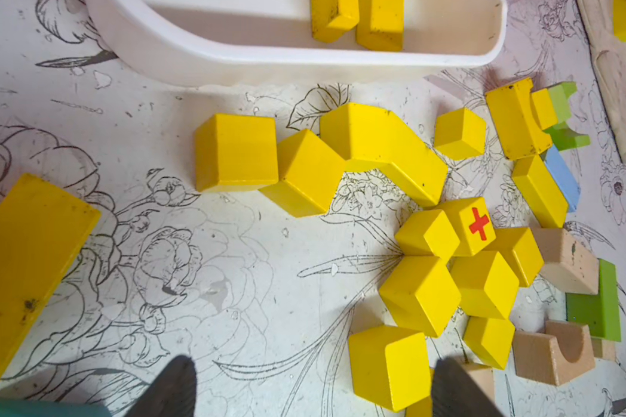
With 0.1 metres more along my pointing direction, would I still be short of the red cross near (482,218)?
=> Yes.
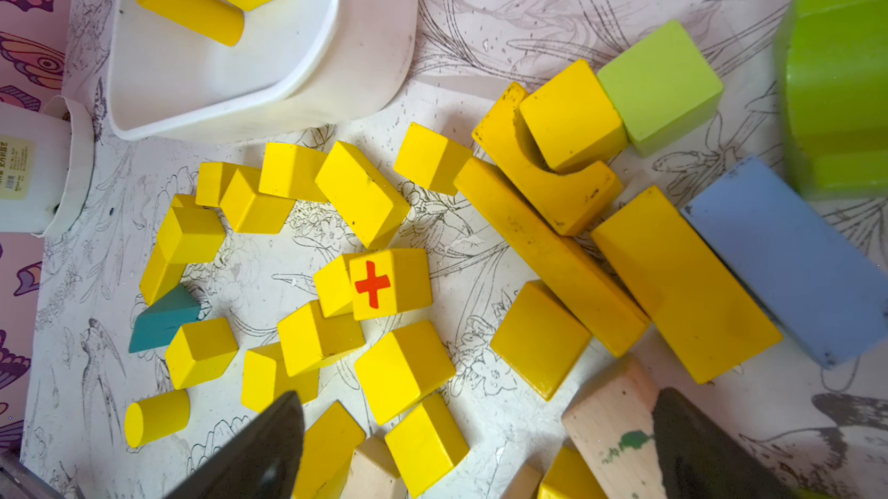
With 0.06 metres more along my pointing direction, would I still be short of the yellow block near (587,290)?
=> No.
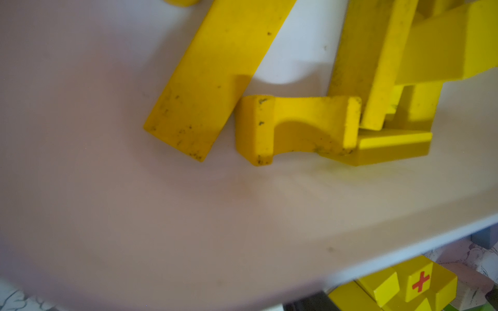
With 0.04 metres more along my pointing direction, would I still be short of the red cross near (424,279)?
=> No.
